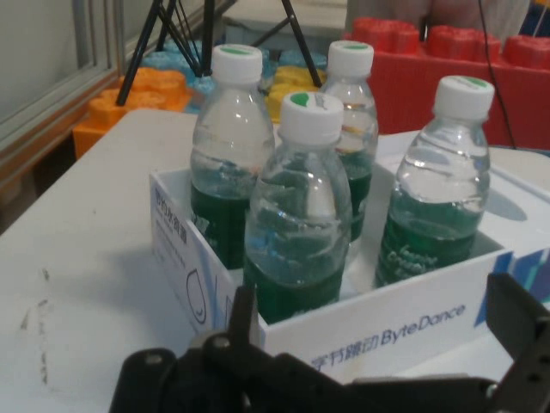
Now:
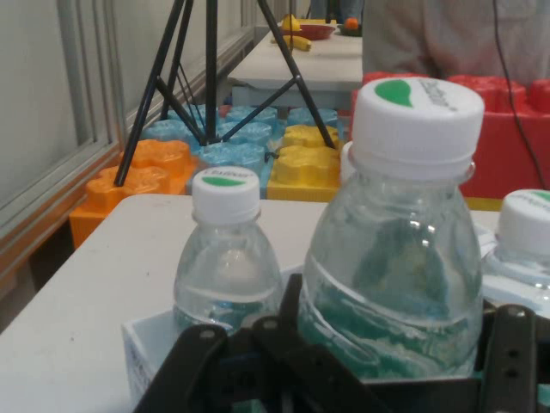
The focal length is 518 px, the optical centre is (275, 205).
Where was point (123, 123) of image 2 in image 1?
[122, 50]
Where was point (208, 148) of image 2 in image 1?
[203, 79]
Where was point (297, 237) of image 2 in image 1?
hidden
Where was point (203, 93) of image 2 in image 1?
[200, 28]
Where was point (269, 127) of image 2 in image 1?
hidden
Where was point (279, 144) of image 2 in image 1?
[270, 83]
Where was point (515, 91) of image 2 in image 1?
[490, 44]
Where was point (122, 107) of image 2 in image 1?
[122, 35]
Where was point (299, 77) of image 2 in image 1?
[293, 17]
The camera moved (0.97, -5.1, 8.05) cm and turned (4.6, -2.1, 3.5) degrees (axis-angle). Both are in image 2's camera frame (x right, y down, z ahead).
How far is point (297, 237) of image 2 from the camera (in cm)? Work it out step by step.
Same point in image 1: hidden, so can't triangulate
Depth ≈ 58.5 cm
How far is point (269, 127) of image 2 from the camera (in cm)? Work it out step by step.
Same point in image 1: hidden, so can't triangulate
Depth ≈ 114.8 cm
